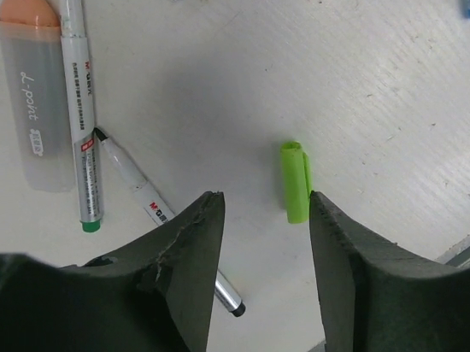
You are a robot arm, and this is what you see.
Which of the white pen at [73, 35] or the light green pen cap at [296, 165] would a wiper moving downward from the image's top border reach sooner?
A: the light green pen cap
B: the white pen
B
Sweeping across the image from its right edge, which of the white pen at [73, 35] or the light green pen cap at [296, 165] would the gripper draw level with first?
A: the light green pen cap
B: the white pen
A
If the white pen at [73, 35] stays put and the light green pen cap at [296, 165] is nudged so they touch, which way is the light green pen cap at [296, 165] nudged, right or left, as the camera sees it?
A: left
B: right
A
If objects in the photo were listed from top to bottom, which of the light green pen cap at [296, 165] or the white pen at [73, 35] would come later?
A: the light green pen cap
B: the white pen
A
